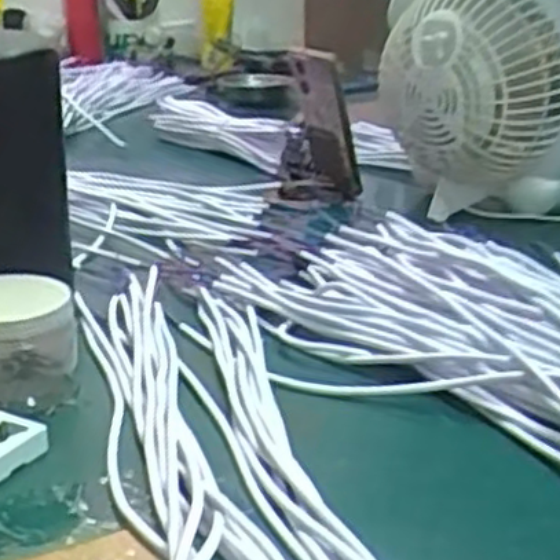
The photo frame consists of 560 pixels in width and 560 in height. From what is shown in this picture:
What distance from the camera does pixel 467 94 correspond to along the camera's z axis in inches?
34.64

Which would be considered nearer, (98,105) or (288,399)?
(288,399)

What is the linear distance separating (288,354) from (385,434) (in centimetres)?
10.3

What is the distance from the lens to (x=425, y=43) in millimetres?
917

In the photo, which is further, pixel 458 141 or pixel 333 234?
pixel 458 141

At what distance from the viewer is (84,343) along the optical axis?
67.3 centimetres

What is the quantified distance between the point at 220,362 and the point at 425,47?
1.373 feet

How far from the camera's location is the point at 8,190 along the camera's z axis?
71.1 cm

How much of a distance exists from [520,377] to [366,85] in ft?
3.126

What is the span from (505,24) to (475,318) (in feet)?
1.231

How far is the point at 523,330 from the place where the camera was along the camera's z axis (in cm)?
63.0

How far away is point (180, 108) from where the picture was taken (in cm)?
130.6

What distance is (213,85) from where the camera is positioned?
1637mm

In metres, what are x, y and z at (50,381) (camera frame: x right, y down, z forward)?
(-0.160, 0.071, 0.646)

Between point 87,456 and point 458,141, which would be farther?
point 458,141

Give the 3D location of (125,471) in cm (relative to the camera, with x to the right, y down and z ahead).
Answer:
(-8.9, 11.0, 53.2)

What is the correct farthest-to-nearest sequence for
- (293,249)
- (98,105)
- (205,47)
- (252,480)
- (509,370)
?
1. (205,47)
2. (98,105)
3. (293,249)
4. (509,370)
5. (252,480)

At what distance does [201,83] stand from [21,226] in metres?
0.980

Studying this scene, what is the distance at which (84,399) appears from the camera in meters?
0.616

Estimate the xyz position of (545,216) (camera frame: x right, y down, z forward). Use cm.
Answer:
(27.5, -6.5, 98.0)

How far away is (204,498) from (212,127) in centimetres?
80.8

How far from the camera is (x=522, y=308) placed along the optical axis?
637 mm

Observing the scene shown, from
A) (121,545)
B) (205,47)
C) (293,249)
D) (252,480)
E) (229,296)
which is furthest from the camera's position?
(205,47)
